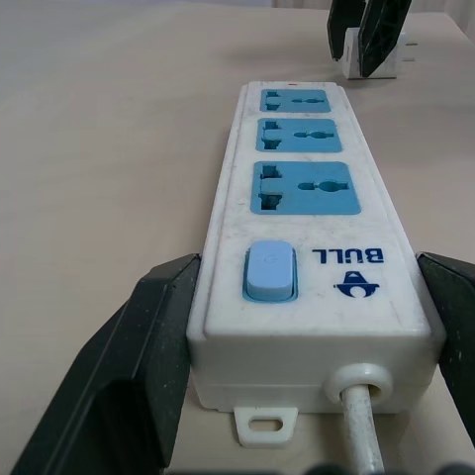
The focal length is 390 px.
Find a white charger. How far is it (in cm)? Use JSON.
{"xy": [315, 319], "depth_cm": 8.2}
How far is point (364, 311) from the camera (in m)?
0.084
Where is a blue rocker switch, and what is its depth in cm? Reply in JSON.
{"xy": [271, 269], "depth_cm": 8.9}
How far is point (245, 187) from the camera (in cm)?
12.6
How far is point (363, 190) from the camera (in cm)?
12.6
